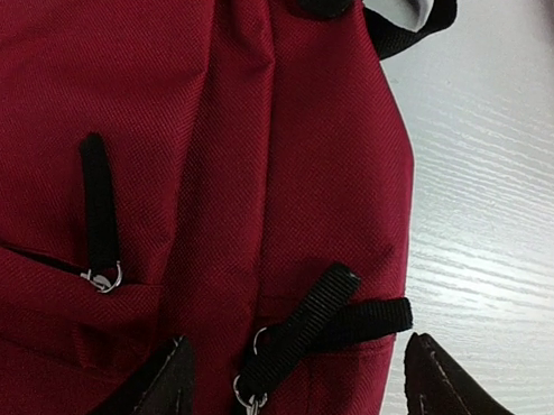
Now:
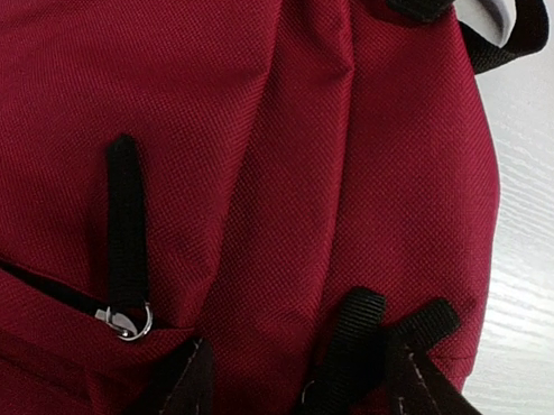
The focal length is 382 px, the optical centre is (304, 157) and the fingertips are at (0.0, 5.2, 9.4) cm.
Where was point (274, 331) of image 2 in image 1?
[222, 285]
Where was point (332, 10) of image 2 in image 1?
[254, 15]
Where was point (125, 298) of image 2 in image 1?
[101, 260]
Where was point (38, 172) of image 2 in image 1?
[27, 172]
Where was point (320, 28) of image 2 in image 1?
[245, 31]
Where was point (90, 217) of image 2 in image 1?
[71, 204]
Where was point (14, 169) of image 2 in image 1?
[6, 173]
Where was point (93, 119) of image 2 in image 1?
[68, 123]
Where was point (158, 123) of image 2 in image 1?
[120, 121]
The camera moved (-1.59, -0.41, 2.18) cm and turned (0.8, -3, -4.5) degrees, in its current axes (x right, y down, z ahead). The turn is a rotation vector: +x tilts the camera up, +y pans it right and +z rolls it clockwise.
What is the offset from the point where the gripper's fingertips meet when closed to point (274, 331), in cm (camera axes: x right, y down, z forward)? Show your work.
Same point in image 1: (222, 285)
Lens distortion: too large to triangulate
Depth: about 9.1 cm
Right of the camera: about -0.8 cm
Down from the camera: about 4.5 cm
Offset = (right, down, depth) - fingertips = (-0.8, 4.5, 9.1) - (0.0, 5.2, 9.4) = (-0.8, -0.7, -0.3) cm
Would closing now pinch that exact spot? yes
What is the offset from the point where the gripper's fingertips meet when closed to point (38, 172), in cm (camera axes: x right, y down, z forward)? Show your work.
Same point in image 1: (27, 172)
Lens distortion: too large to triangulate
Depth: about 9.2 cm
Right of the camera: about -7.7 cm
Down from the camera: about 0.4 cm
Offset = (right, down, depth) - fingertips = (-7.7, 0.4, 9.2) - (0.0, 5.2, 9.4) = (-7.7, -4.8, -0.2) cm
Would closing now pinch that exact spot? no
